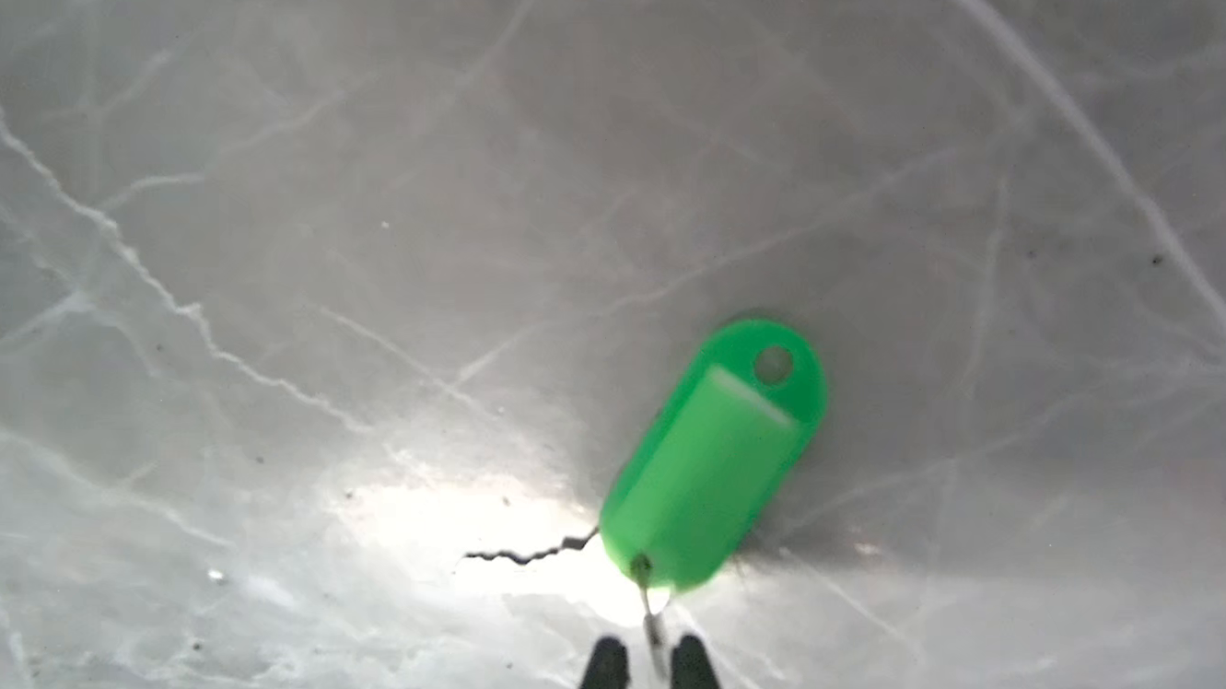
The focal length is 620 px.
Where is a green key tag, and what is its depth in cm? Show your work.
Pixel: (734, 427)
Endpoints: (634, 583), (794, 331)
Apparent size = √((794 − 634)² + (583 − 331)²) = 299 px
True size ≈ 4.7 cm
Distance = focal length × true size ÷ apparent size = 620 × 4.7 ÷ 299 = 9.7 cm
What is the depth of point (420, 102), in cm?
9.2
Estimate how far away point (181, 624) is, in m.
0.123
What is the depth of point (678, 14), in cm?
8.6
